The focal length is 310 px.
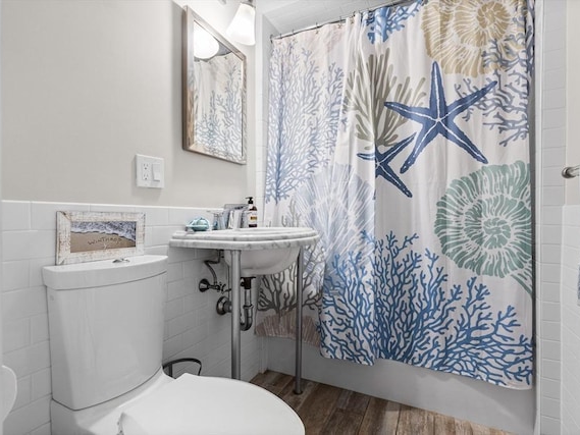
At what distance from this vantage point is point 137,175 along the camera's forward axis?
114 centimetres

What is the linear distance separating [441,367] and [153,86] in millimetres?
1805

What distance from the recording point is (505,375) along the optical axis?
4.66 feet

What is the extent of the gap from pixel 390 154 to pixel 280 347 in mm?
1293

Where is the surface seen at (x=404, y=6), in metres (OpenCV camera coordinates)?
(0.58, -1.08, 1.62)

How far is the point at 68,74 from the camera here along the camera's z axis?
3.05 ft

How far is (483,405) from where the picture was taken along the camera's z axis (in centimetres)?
150

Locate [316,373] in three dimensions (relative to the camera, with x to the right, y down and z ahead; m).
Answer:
(0.15, 0.90, 1.83)

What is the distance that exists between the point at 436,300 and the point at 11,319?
1621 mm

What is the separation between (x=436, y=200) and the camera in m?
1.56

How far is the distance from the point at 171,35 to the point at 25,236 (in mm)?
959

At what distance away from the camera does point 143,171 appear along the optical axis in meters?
1.15

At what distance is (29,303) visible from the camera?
82 centimetres

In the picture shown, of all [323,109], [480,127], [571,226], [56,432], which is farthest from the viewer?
[323,109]

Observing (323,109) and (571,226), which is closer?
(571,226)

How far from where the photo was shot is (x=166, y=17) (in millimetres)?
1260

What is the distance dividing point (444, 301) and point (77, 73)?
68.6 inches

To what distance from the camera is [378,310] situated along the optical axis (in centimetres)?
165

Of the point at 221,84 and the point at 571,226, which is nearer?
the point at 571,226

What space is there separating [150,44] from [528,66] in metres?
1.61

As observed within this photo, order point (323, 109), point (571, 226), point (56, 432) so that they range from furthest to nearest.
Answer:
point (323, 109) → point (571, 226) → point (56, 432)

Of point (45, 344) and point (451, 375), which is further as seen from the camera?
point (451, 375)

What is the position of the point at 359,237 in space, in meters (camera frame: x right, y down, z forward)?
(0.36, 0.10, 1.64)
